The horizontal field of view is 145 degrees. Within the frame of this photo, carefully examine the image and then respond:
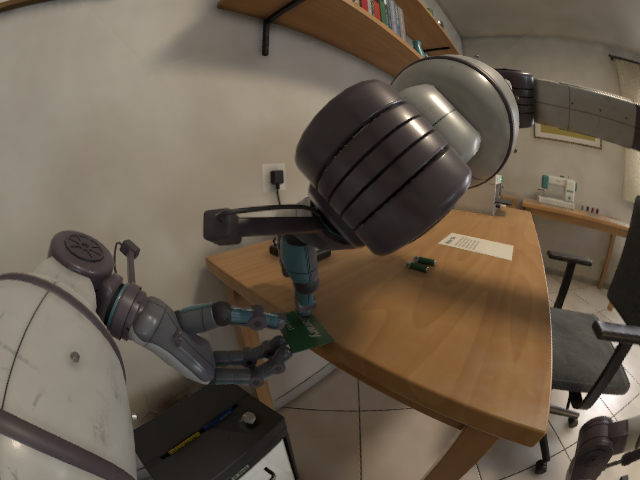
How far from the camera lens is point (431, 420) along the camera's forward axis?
0.779m

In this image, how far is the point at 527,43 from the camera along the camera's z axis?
140.9 cm

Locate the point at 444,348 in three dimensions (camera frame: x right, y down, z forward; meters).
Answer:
(0.149, 0.130, 0.259)

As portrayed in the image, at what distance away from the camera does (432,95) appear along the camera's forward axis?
0.150m

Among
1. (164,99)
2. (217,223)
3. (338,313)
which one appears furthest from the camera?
(164,99)

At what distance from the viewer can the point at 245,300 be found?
541mm

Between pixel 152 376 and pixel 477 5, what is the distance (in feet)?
10.401

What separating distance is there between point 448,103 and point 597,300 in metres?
2.774

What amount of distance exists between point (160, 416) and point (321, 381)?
795 mm

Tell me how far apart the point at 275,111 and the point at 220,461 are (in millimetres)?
854

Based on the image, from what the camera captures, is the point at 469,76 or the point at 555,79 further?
the point at 555,79

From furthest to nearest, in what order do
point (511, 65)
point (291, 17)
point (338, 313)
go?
point (511, 65), point (291, 17), point (338, 313)

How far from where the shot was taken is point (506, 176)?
2087 mm

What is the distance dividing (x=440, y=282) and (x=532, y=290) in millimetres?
197

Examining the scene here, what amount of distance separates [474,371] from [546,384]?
95mm

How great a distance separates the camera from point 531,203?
1.591 metres

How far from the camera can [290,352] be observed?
0.973ft

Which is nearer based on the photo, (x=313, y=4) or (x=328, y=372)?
(x=313, y=4)

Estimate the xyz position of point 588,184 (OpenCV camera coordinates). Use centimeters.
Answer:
(263.4, -54.4, 142.2)

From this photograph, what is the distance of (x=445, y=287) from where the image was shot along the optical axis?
1.326 ft

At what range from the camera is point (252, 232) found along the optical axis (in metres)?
0.154

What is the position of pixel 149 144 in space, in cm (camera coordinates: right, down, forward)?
(-36.8, -20.6, 43.2)

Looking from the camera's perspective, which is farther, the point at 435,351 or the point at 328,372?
the point at 328,372
